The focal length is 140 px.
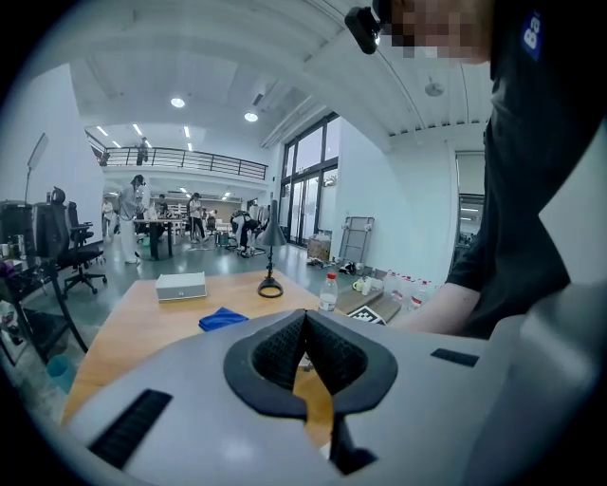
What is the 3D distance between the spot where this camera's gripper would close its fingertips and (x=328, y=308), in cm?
44.5

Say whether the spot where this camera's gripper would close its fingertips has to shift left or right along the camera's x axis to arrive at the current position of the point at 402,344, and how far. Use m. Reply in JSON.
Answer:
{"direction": "right", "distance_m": 0.041}

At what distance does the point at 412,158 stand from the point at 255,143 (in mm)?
5653

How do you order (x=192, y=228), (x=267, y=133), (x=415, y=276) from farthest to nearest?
(x=267, y=133) → (x=192, y=228) → (x=415, y=276)

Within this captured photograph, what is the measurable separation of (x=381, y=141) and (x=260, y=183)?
15.512 feet

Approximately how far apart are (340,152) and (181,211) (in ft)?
16.598

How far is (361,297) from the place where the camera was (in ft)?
5.693

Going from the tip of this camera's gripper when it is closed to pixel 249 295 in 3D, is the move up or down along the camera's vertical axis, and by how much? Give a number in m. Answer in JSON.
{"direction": "down", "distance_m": 0.240}

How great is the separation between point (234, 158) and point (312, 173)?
3.223 metres

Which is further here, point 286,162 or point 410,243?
point 286,162

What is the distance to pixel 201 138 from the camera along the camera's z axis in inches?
151.11

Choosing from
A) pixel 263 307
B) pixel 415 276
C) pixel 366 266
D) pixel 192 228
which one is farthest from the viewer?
pixel 192 228

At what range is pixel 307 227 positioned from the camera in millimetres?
4215

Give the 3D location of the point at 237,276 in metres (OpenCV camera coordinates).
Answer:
(-0.451, 0.249, 0.913)

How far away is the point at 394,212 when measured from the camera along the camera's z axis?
81.82 inches

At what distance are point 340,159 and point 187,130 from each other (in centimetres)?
524.6

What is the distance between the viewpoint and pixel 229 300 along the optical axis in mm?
627

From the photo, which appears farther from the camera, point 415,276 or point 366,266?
point 366,266

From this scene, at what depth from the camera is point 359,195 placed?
2562 mm

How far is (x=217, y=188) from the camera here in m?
4.835

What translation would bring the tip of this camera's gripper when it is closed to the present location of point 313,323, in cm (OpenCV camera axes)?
(-0.1, 0.3, -2.0)

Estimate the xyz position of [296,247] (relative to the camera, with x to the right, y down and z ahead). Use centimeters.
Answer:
(-21.5, 20.7, 431.0)

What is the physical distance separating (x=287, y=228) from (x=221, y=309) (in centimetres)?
446.9

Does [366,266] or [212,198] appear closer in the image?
[366,266]

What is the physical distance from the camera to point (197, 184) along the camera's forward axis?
4302 mm

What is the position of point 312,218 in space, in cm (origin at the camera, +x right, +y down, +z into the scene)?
(26.0, -62.5, 407.7)

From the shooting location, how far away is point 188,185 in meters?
4.110
